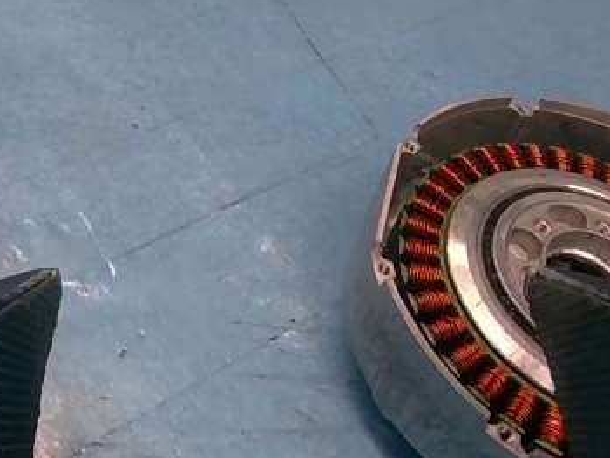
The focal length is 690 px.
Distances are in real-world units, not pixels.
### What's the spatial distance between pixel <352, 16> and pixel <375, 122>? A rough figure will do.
Approximately 5 centimetres

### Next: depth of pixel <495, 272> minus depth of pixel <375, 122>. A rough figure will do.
Approximately -6 centimetres

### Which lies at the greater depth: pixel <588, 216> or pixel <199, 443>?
Pixel <588, 216>

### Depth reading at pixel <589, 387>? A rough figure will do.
Approximately 9 centimetres

